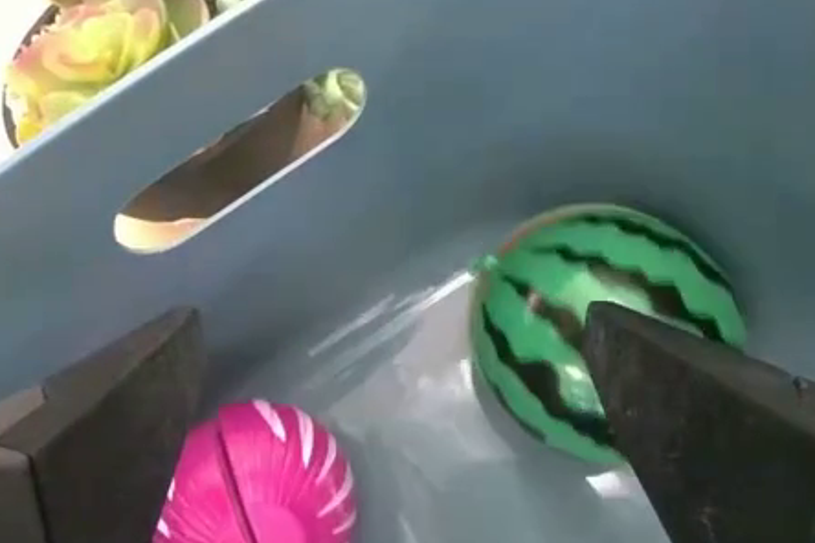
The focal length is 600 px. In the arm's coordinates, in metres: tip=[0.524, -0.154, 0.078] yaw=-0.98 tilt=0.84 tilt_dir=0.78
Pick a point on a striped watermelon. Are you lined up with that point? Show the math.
Striped watermelon: pixel (590, 254)
Where the gripper would land if it went straight down: (429, 400)
Offset right in the picture ≈ 0.044 m
Offset up in the picture ≈ 0.024 m
Picture right, in the arm's axes = (cos(yaw), sin(yaw)) = (cos(-0.98), sin(-0.98)) = (0.557, -0.830)
Picture up, in the arm's axes = (-sin(yaw), cos(yaw)) = (0.830, 0.557)
Move = offset right × picture right + offset up × picture up = 0.044 × (0.557, -0.830) + 0.024 × (0.830, 0.557) = (0.044, -0.023) m
Target = tip + move = (0.524, -0.154) + (0.044, -0.023) = (0.568, -0.177) m
Length of the move = √(0.044² + (-0.023)²) = 0.050 m
Lined up (within 0.02 m)? 0.050 ≥ 0.02, so no
